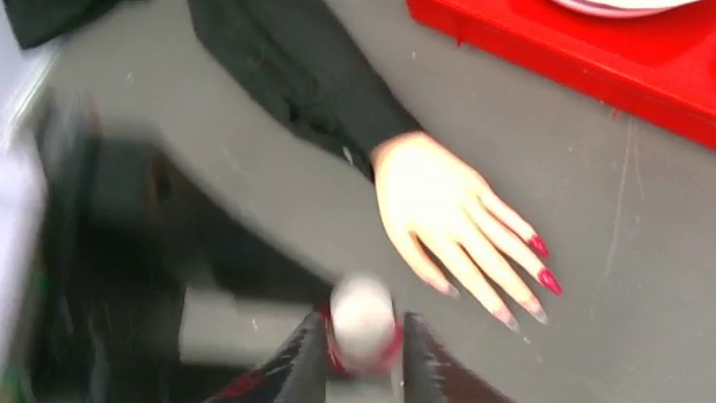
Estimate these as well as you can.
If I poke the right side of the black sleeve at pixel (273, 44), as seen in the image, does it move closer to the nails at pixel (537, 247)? no
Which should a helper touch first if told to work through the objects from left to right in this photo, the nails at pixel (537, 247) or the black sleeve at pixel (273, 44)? the black sleeve
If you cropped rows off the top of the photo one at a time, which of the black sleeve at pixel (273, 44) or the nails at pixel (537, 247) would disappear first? the black sleeve
